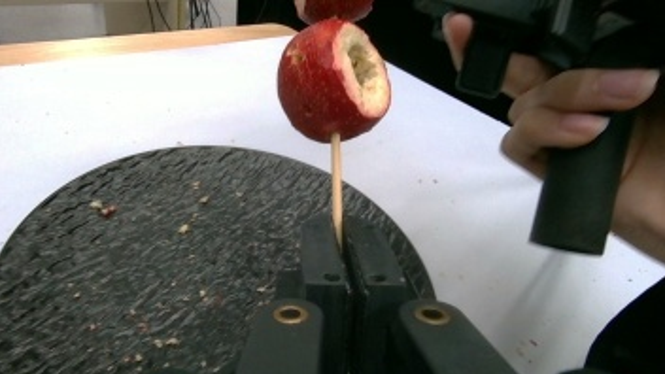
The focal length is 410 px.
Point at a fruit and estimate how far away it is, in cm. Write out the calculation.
Pixel: (331, 80)
Edges: (305, 28), (359, 135)
Size in the image = √((359 - 305)² + (135 - 28)²) = 120 px
True size ≈ 2.7 cm
Depth = focal length × true size / size in the image = 410 × 2.7 / 120 = 9.2 cm
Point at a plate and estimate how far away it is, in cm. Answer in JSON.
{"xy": [82, 284], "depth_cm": 18.7}
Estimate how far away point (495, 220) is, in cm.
31.9
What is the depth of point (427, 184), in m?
0.34
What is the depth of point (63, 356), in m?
0.16
